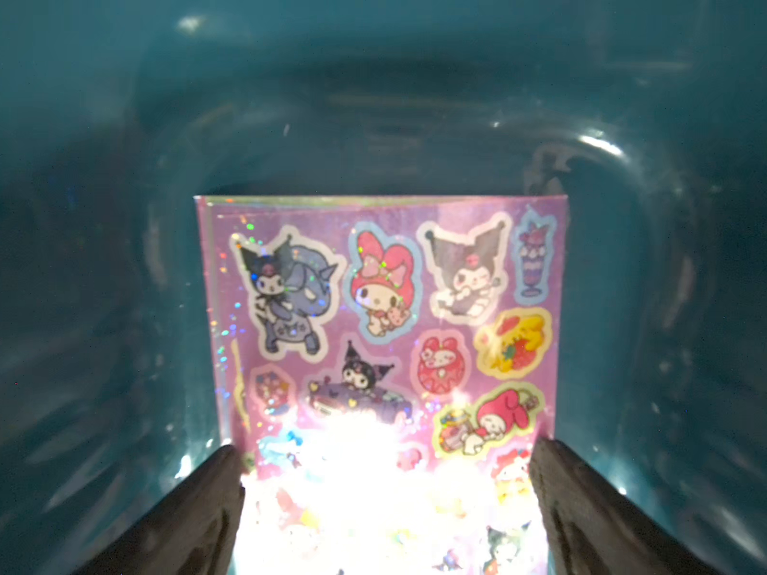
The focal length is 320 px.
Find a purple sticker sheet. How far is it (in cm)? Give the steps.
Pixel: (383, 308)
Endpoints: (215, 385), (555, 385)
Size in pixels = 555 - 215 = 340 px
Physical size ≈ 8.9 cm
Distance = focal length × physical size / size in pixels = 320 × 8.9 / 340 = 8.4 cm
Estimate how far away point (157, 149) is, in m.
0.072
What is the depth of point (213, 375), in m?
0.089
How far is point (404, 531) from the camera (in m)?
0.092
